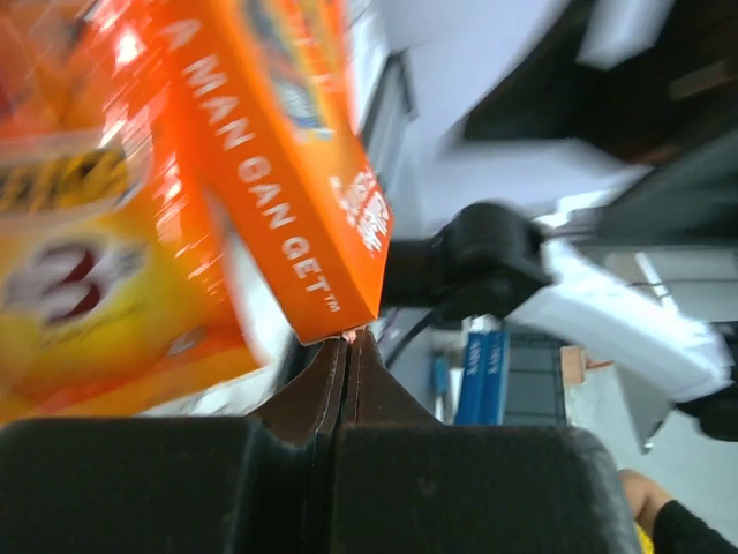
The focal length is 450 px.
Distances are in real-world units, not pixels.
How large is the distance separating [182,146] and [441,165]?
595 millimetres

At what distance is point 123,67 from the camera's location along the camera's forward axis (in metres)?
0.10

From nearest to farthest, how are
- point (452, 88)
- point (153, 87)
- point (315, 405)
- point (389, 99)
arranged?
1. point (315, 405)
2. point (153, 87)
3. point (389, 99)
4. point (452, 88)

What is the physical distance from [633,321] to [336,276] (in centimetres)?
32.4

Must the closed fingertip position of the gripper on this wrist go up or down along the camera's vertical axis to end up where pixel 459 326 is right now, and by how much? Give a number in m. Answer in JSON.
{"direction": "down", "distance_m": 0.056}

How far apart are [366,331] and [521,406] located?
2.28 meters

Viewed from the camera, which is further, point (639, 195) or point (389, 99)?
point (389, 99)

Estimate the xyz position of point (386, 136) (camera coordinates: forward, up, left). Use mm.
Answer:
(511, 165, -17)

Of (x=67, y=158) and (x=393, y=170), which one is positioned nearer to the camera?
(x=67, y=158)

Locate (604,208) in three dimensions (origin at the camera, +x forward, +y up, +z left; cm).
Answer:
(15.4, 2.5, -8.0)

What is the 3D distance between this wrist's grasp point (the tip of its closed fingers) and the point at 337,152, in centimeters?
6.6

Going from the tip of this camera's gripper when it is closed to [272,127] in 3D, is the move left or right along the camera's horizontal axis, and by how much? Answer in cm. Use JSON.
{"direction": "left", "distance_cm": 2.0}

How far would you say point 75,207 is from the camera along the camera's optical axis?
103 mm

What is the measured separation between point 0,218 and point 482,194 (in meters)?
0.68

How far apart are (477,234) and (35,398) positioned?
294 millimetres

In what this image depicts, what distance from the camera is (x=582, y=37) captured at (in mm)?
216

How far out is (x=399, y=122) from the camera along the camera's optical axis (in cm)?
56.7

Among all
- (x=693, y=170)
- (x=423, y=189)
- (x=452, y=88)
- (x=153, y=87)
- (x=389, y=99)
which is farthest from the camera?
(x=423, y=189)

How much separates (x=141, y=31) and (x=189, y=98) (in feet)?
0.06

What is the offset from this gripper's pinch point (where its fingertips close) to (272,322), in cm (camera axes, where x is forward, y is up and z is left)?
(10.7, -0.4, 5.0)

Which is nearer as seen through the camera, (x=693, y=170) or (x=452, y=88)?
(x=693, y=170)

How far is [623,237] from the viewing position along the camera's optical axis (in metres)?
0.16

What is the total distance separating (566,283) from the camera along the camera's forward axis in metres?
0.35

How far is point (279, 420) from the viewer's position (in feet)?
0.25

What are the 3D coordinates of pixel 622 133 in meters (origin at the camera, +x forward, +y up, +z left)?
(0.223, 0.074, -0.125)

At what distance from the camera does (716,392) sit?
0.38 m

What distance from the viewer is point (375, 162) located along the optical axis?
46.4cm
